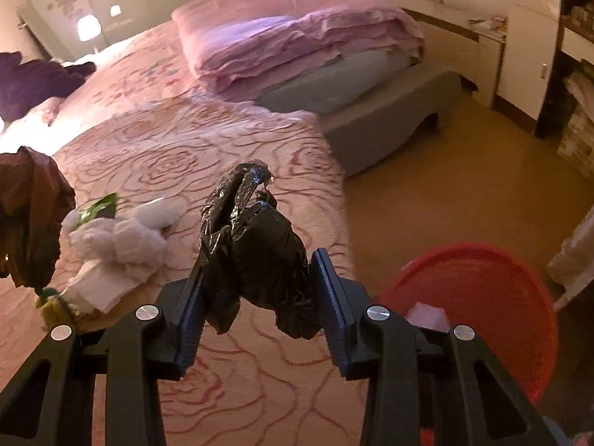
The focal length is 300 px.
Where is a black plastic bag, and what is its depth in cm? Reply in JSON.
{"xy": [251, 248], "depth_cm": 9.7}
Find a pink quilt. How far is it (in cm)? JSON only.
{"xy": [245, 31], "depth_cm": 84.4}
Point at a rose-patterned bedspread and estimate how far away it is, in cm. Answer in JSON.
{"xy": [261, 415], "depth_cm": 15.5}
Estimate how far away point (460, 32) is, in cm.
116.0
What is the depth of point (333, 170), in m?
0.331
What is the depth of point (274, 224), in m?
0.102
